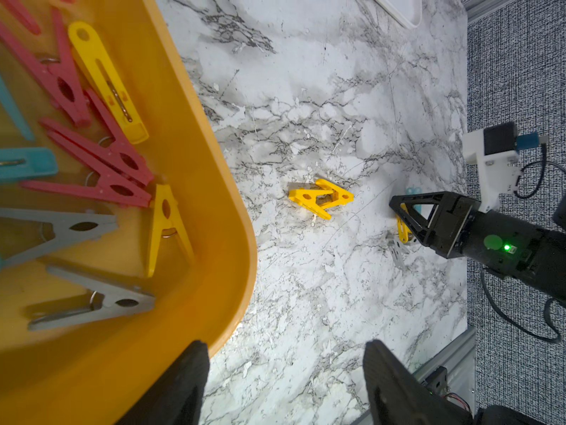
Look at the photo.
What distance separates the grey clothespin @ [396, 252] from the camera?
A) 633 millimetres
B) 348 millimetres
B
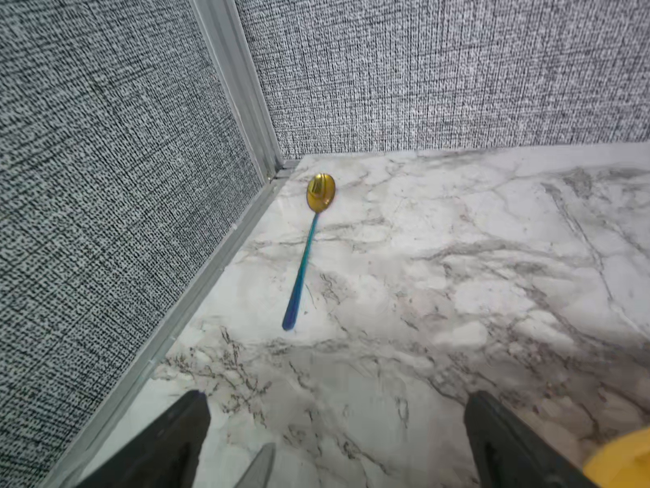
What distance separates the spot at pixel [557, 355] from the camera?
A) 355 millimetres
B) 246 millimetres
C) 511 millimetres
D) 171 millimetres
D
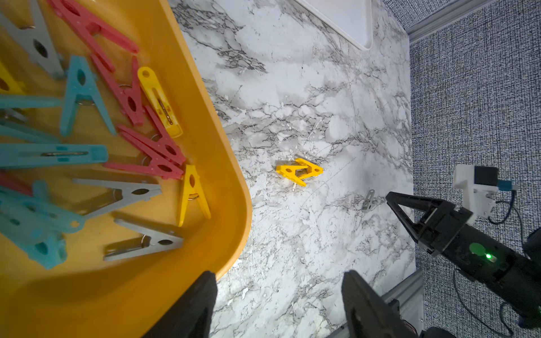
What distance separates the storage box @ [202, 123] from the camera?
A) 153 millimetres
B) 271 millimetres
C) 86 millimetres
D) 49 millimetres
A
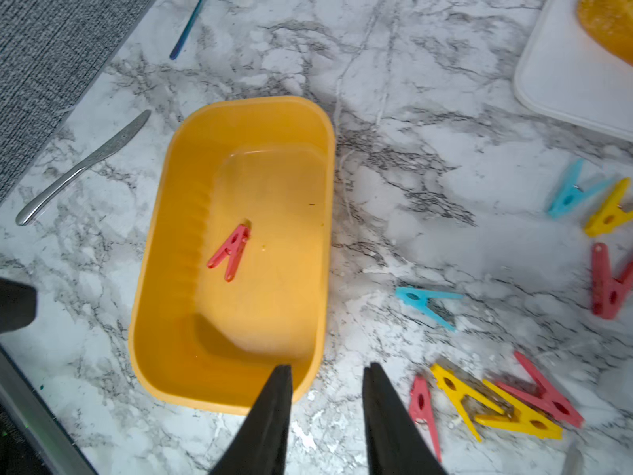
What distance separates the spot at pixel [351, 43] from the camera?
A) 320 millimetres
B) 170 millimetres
A
